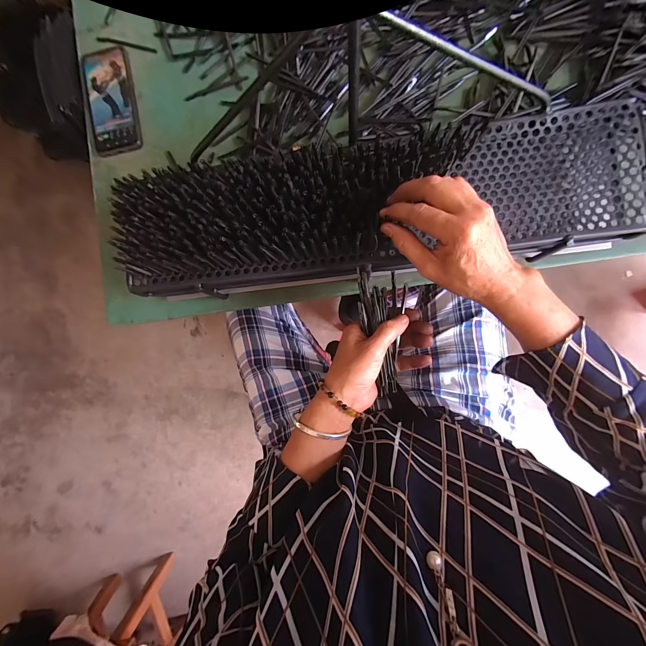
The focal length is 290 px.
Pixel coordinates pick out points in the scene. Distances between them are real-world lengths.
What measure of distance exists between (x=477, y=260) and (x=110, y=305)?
0.518m

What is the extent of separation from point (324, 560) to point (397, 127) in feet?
1.662

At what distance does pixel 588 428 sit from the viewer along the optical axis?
10.21 inches

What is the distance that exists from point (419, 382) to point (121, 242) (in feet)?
1.441

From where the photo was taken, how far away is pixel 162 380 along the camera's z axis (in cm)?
111.1

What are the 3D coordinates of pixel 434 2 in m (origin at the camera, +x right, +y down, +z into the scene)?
(0.154, -0.443, 0.398)

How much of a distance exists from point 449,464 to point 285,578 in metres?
0.169

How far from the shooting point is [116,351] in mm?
1090

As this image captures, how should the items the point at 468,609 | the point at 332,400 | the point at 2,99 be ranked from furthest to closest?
the point at 2,99 > the point at 332,400 > the point at 468,609

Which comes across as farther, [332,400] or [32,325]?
[32,325]

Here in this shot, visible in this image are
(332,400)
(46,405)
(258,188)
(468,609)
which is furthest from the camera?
(46,405)

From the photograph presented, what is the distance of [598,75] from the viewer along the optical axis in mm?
385

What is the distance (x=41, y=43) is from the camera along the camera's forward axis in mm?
457

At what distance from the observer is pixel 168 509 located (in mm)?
1135

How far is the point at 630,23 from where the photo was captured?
36.4 cm

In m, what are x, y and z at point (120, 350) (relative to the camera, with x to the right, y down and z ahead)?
(-0.766, 0.103, 1.089)

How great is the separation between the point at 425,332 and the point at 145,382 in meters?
1.155

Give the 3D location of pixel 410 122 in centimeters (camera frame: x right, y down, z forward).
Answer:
(12.4, -28.6, 41.1)

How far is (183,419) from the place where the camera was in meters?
1.125

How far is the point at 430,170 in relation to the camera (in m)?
0.290

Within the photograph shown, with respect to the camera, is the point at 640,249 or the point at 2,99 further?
the point at 2,99

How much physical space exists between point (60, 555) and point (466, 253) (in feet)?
6.463

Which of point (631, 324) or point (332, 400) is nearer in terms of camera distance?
point (332, 400)
